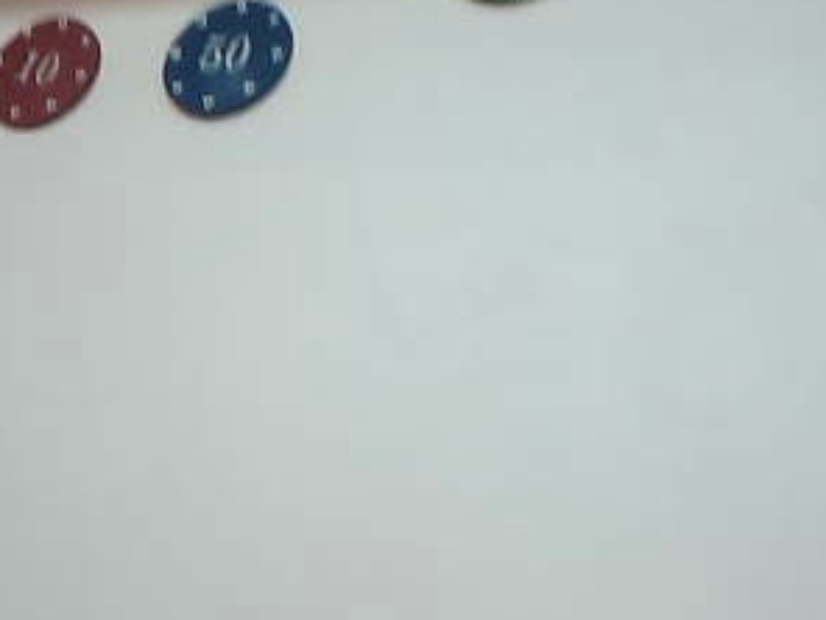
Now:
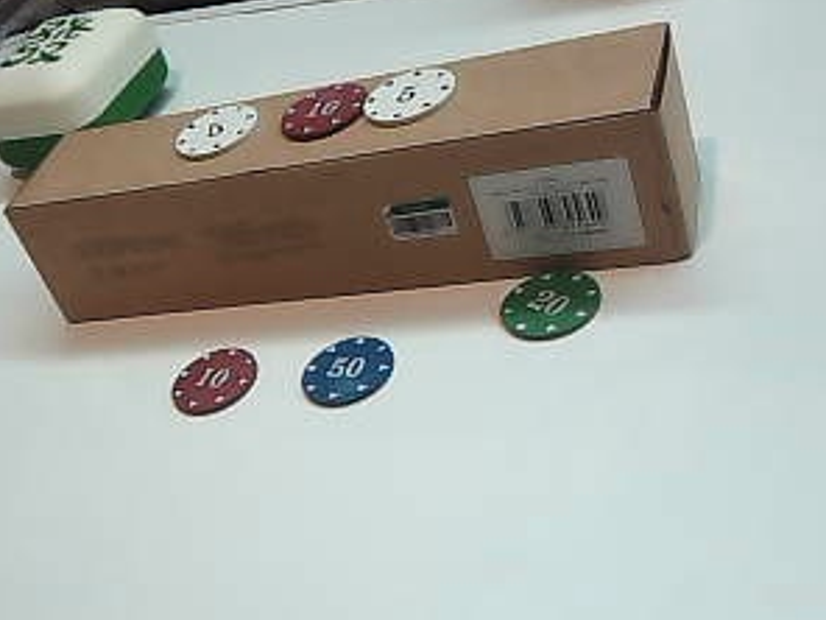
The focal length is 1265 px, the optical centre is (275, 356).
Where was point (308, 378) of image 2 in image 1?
[172, 70]
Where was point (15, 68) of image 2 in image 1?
out of view
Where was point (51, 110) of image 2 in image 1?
out of view
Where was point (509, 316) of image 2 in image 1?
out of view
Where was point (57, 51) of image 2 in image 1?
out of view
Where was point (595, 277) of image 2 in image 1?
out of view
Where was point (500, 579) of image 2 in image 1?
[461, 418]
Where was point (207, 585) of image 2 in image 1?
[58, 411]
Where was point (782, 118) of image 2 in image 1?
out of view
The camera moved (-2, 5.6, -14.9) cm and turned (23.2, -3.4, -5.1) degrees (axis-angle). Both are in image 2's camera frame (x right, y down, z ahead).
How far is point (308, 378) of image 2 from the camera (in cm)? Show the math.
Match in image 1: (172, 70)
Lens distortion: small
Corrected for the turn = (172, 70) rotated by (-23.2, 3.4, 5.1) degrees = (251, 584)
Disparity in y = 584 - 378 = 206 px
Pixels from centre = 584 - 356 = 228 px
Depth = (focal length * move down - pixels from centre * move ahead) / disparity = (1265 * 5.6 - 228 * (-14.9)) / 206 = (7084 - (-3397.2)) / 206 = 10481.2 / 206 = 50.9 cm
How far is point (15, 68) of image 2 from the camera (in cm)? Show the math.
Match in image 1: out of view, so can't triangulate
Estimated depth ≈ 71.9 cm
